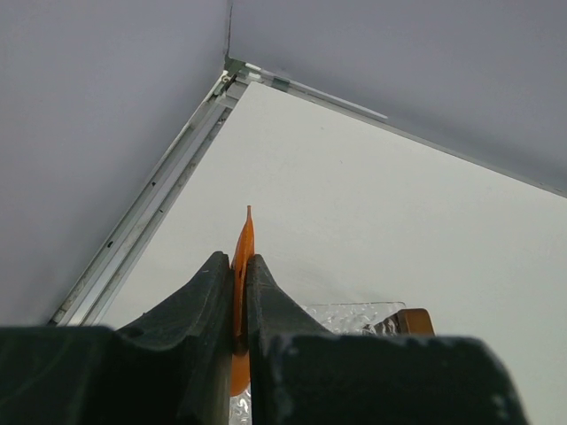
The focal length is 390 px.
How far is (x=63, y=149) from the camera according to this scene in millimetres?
260

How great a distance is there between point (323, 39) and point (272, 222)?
0.711 feet

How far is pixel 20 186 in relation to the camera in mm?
234

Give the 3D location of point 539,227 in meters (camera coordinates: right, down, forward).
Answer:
(0.267, 0.015, 0.422)

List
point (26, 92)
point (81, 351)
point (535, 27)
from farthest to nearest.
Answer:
point (535, 27), point (26, 92), point (81, 351)

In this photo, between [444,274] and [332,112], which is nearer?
[444,274]

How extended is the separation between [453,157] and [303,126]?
17.4 cm

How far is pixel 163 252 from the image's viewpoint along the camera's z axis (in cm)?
34.2

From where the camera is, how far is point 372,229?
1.275ft

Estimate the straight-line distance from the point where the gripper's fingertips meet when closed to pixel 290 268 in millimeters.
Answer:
210

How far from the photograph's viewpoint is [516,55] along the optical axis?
0.375 m

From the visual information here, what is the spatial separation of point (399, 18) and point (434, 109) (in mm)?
116

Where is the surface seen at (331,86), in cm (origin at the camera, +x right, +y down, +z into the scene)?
(5.8, -15.5, 47.8)

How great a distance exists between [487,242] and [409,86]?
0.615 feet

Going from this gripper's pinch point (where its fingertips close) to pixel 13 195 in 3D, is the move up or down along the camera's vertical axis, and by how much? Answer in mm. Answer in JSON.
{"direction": "up", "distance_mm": 29}

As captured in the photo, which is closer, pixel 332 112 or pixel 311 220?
pixel 311 220

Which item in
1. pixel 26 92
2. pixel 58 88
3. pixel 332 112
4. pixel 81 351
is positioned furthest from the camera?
pixel 332 112

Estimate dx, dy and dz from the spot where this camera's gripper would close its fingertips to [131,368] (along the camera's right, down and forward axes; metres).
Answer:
(0.001, -0.002, -0.111)

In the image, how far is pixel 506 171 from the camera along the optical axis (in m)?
0.470

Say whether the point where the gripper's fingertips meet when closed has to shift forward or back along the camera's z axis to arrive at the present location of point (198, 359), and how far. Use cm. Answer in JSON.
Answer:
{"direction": "back", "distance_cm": 9.1}

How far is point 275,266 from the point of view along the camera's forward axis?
0.353 meters

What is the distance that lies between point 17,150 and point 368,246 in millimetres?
299

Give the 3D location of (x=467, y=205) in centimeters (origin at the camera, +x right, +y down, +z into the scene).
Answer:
(19.4, -0.7, 42.2)

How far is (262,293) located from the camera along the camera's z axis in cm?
9.9

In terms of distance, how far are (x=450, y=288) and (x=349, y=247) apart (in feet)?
0.328

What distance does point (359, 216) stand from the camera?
1.293 feet
